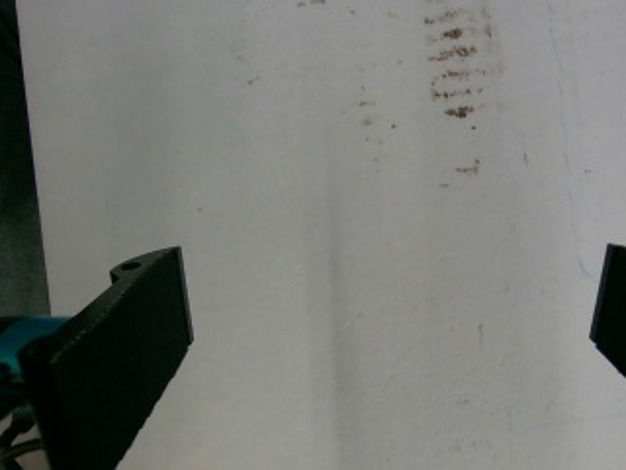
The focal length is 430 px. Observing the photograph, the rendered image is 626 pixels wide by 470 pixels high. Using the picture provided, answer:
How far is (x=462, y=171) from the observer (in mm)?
239

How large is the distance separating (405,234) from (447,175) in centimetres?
4.1

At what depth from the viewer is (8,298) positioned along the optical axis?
312 millimetres

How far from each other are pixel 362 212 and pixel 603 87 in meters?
0.163

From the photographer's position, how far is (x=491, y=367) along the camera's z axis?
23.9cm

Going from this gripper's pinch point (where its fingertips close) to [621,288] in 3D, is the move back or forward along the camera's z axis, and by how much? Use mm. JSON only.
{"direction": "back", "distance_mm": 26}

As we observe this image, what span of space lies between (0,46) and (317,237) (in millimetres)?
288

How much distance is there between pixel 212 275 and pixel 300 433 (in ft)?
0.337

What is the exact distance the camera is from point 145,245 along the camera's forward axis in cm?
24.2

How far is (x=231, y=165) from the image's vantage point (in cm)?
24.1

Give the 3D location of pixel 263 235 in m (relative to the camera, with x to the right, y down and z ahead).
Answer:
(-0.027, 0.000, 0.241)

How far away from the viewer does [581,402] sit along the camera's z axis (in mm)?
239

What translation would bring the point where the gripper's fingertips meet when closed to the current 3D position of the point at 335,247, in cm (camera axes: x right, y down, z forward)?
(-0.4, -0.1, 12.9)

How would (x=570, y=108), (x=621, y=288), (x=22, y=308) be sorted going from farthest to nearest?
(x=22, y=308) → (x=570, y=108) → (x=621, y=288)

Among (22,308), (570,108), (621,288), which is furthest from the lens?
(22,308)

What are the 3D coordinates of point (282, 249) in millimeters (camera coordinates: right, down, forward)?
(-16, 8, 240)

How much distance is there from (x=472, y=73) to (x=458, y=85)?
1.1 centimetres

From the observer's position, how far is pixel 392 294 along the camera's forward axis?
0.240 m

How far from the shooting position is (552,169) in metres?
0.239

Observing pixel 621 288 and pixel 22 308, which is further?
pixel 22 308

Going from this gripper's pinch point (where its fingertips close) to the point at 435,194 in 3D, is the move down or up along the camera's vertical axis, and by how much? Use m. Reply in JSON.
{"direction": "up", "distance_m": 0.032}

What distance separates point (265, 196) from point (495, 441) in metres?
0.195

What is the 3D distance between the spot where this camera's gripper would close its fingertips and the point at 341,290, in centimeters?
13.1

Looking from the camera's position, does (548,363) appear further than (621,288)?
Yes

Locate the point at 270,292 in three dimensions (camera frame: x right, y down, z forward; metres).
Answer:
(-0.023, 0.032, 0.241)

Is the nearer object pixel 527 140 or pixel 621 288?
pixel 621 288

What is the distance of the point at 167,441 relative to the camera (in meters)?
0.242
